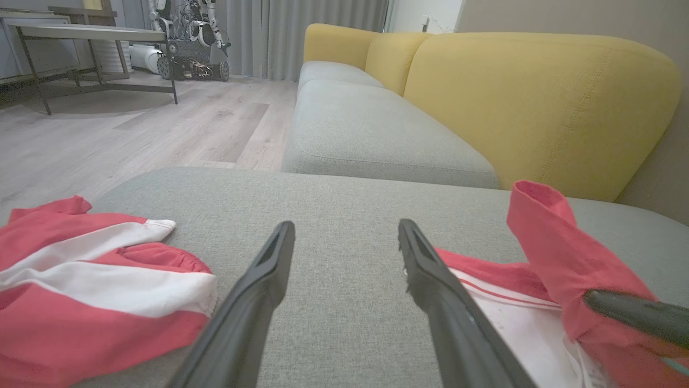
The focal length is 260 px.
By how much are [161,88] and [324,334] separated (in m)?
2.42

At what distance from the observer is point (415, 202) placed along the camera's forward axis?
37.8cm

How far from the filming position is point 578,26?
823mm

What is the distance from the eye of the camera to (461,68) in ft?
3.23

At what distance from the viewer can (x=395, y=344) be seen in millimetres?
194

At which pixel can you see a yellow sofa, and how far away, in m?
(538, 102), 0.639 m

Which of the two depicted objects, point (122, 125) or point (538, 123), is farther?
point (122, 125)

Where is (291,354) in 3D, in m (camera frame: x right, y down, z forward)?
(-0.037, 0.103, 0.179)

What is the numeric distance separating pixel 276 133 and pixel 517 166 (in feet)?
4.48

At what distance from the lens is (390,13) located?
2.95 meters

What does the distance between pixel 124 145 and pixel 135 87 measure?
1046 mm

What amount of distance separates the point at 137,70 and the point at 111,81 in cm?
57.6

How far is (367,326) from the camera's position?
7.99 inches

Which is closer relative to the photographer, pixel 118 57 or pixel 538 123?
pixel 538 123

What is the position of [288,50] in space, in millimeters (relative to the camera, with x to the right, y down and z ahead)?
(-718, -1955, 3268)

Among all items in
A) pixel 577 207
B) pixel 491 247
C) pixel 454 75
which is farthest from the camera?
pixel 454 75

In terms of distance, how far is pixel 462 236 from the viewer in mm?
314

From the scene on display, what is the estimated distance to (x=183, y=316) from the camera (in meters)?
0.16
